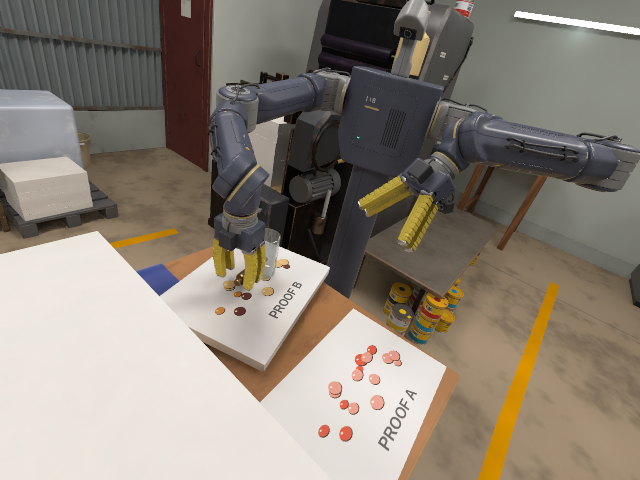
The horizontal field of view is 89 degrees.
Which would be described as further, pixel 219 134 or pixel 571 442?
pixel 571 442

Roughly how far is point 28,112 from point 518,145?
277.4 cm

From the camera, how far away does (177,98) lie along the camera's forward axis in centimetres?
337.7

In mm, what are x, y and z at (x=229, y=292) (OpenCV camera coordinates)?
(-203, 118, 733)

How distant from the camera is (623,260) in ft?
10.952

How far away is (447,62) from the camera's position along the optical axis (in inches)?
91.23

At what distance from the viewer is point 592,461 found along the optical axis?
1563mm

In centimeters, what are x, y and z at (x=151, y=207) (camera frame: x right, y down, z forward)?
(-137.2, -26.5, 266.4)

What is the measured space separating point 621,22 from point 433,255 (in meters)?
2.830

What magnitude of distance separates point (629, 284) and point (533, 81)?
2.259 m

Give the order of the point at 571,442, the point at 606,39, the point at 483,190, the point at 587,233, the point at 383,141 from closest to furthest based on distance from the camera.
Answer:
the point at 383,141, the point at 571,442, the point at 606,39, the point at 587,233, the point at 483,190

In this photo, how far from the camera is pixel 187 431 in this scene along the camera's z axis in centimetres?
29.4

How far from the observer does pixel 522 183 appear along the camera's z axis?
3690mm

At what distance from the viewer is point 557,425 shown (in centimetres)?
169.4

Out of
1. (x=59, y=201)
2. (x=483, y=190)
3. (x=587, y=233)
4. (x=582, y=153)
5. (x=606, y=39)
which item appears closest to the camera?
(x=582, y=153)

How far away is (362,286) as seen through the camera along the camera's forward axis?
2.349 meters

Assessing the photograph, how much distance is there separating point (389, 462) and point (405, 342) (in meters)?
0.270

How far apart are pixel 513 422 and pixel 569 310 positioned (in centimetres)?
147.0

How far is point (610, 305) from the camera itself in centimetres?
283.8

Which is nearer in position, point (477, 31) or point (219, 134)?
point (219, 134)

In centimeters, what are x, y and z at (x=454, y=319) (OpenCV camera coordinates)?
(85.6, 50.6, 208.2)

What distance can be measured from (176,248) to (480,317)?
2.199 meters

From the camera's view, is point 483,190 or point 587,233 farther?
point 483,190
